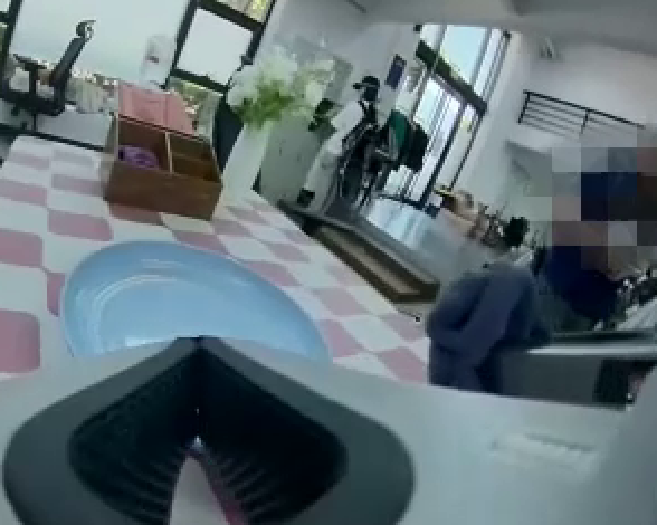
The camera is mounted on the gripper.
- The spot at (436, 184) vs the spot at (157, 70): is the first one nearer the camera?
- no
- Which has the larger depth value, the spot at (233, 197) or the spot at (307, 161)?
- Farther: the spot at (307, 161)
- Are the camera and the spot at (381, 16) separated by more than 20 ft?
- no
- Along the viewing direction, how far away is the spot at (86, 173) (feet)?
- Depth: 1.5 ft.
